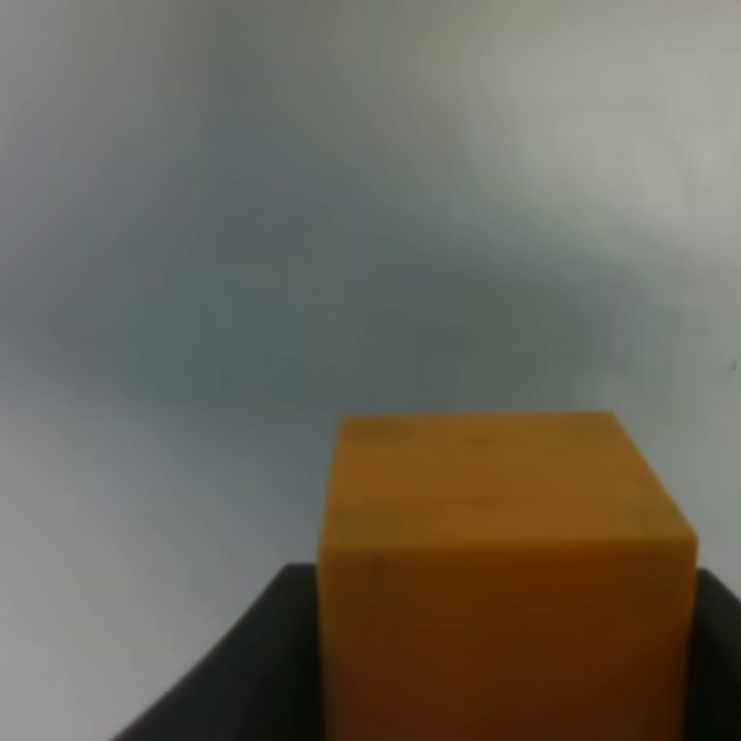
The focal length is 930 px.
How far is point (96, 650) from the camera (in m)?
0.207
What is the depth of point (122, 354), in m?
0.184
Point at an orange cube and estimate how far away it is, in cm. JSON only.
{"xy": [507, 564], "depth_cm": 10.0}
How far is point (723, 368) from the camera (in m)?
0.187
